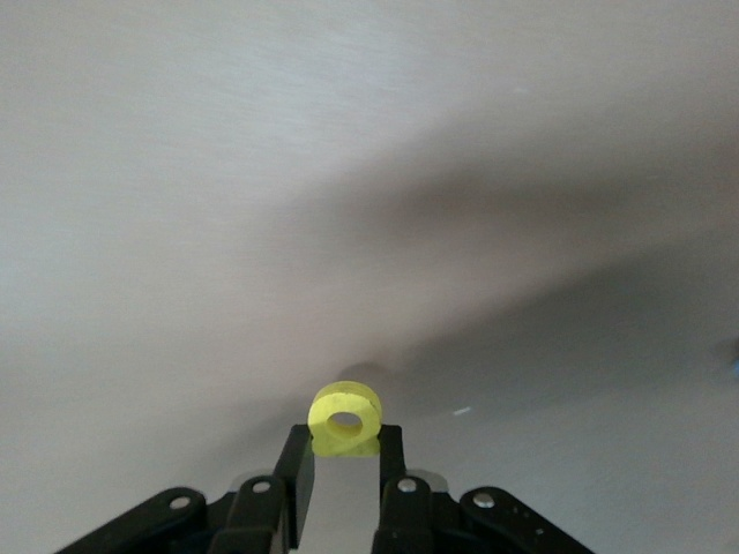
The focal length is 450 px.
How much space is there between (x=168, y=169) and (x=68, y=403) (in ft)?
0.391

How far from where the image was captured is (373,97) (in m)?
0.148

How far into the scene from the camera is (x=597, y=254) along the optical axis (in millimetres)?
155

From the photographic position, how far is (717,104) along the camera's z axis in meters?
0.138

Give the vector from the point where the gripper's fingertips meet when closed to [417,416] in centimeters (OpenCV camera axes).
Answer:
(2.8, -0.8, 1.7)

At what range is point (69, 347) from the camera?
190 millimetres

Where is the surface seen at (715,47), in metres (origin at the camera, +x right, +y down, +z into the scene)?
(0.102, -0.070, 0.133)

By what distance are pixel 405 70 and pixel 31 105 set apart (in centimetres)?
13.5

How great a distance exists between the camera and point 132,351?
0.613 feet

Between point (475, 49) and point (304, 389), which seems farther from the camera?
point (304, 389)

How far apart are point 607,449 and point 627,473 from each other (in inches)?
0.57

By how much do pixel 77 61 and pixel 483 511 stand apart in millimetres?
190

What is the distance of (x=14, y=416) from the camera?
20.4 cm

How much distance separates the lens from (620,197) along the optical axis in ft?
0.487

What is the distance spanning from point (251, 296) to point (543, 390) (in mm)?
119

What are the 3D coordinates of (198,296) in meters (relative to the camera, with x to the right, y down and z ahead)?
(-0.069, 0.006, 0.176)

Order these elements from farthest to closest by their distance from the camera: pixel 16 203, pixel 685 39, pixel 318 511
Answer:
pixel 318 511, pixel 16 203, pixel 685 39

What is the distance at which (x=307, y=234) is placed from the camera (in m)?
0.164

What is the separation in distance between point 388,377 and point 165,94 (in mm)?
132

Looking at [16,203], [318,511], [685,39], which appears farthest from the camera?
[318,511]

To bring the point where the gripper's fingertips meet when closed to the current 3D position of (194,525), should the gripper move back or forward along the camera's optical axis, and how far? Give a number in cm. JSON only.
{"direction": "back", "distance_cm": 5.8}

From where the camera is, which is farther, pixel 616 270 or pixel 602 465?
pixel 602 465

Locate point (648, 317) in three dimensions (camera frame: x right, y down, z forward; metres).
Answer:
(0.099, 0.013, 0.160)

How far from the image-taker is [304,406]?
7.32 inches

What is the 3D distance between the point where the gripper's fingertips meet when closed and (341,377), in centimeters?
2.8

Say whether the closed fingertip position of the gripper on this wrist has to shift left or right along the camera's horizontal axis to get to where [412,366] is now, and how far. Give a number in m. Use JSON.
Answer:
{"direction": "right", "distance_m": 0.026}

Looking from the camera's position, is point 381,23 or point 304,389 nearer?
point 381,23
